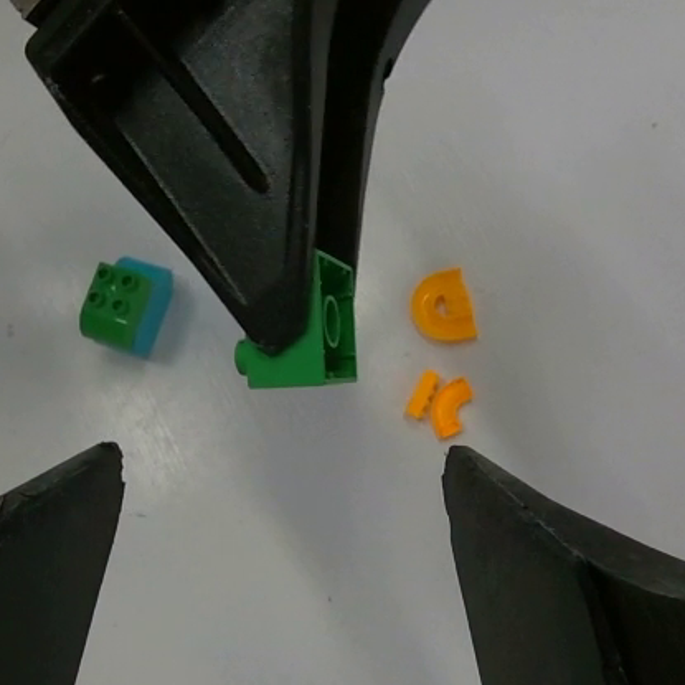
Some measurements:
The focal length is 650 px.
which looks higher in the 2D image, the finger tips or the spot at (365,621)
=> The finger tips
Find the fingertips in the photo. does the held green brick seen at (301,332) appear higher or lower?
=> Higher
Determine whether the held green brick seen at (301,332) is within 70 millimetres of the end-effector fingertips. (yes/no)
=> Yes
